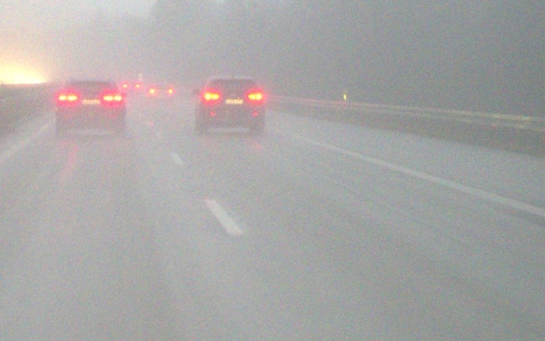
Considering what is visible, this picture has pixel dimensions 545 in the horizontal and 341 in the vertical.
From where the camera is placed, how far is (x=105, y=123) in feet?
182

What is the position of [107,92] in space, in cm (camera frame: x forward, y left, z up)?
(5529, 430, 201)

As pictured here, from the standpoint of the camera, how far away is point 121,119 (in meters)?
55.6

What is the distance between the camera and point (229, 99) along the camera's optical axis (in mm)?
59608

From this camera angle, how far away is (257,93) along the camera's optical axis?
5946 cm

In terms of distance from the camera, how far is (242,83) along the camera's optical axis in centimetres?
5953

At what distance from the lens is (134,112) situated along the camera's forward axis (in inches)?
2183

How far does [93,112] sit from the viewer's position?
55426 millimetres

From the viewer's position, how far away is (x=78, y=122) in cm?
5547

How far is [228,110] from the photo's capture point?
59.5 meters

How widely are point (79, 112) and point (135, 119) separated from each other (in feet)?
4.76

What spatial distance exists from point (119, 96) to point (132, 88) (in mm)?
383

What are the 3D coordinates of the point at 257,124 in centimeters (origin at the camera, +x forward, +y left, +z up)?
(5997, 42, 127)

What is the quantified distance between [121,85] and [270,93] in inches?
230

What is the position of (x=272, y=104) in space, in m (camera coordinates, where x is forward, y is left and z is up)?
(59.62, 0.00, 1.83)
